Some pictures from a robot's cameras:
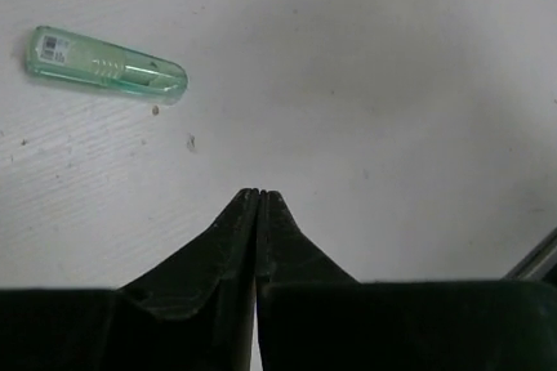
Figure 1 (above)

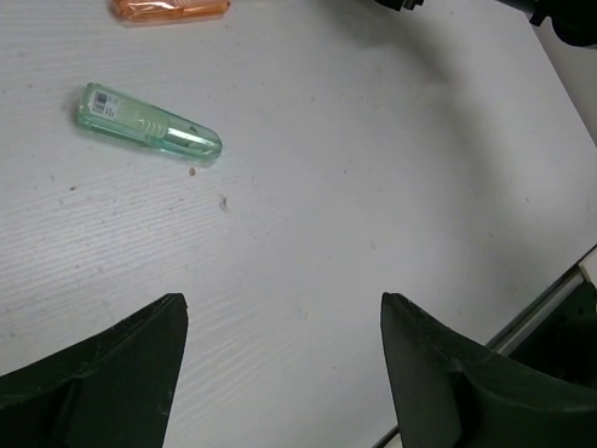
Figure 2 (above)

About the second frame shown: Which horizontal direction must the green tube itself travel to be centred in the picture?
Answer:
Right.
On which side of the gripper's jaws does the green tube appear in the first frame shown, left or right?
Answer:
Left.
